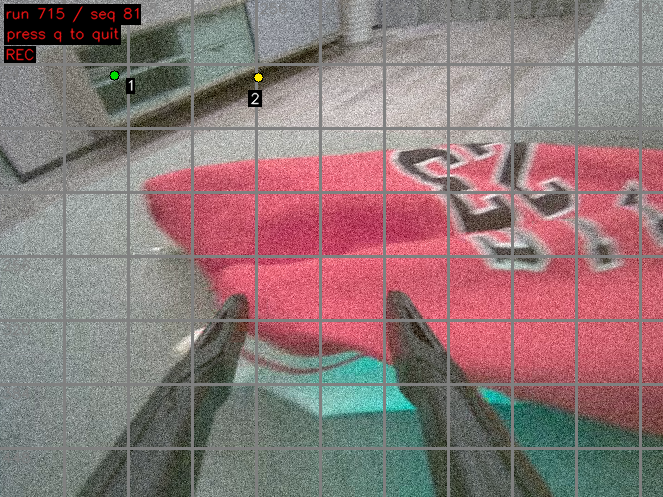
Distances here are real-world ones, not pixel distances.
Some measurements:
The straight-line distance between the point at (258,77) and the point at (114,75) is 3.8 feet.
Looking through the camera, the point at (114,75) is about 5.5 feet away.
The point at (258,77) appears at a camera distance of 8.6 feet.
